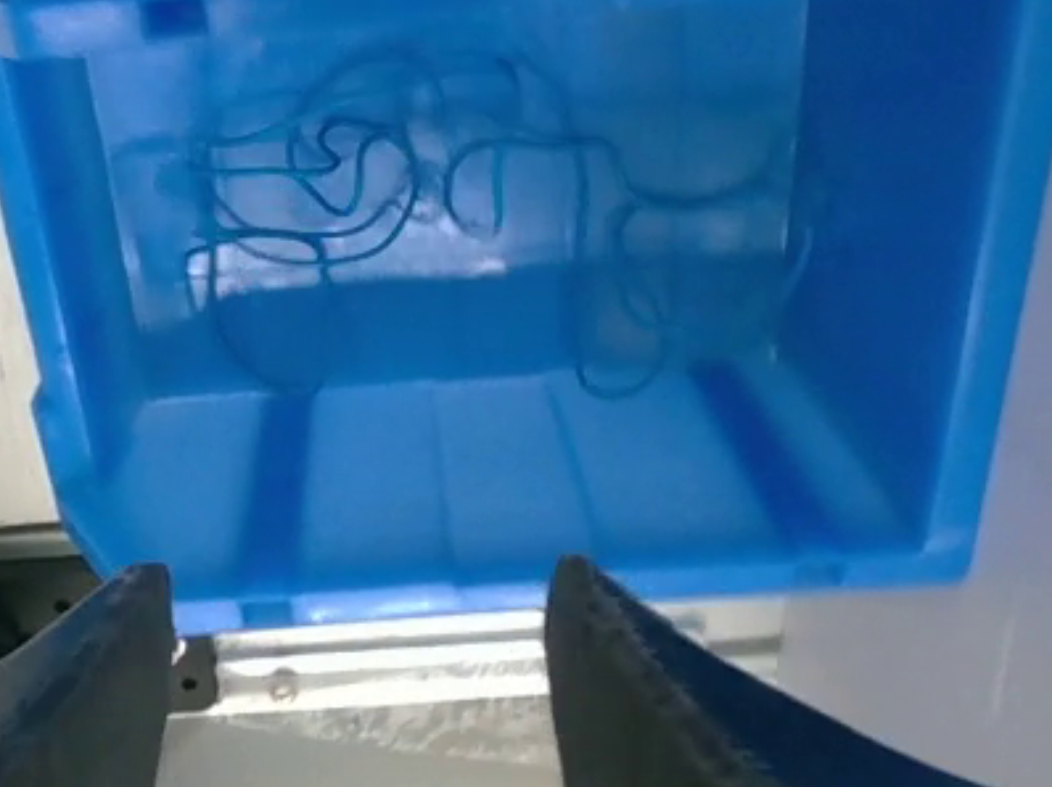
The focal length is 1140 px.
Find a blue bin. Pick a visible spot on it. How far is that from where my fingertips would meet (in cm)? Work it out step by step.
Where the fingertips would meet: at (347, 575), depth: about 14.9 cm
Blue bin: at (524, 246), depth: about 35.3 cm
Forward = object depth - fingertip depth = 35.3 - 14.9 = 20.4 cm
Right of the fingertips: about 5.3 cm
Down from the fingertips: about -7.8 cm
Straight-line distance = sqrt(forward^2 + right^2 + down^2) = sqrt(20.4^2 + 5.3^2 + (-7.8)^2) = 22.5 cm
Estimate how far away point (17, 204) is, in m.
0.292
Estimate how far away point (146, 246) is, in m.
0.354
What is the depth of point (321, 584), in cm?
28.3
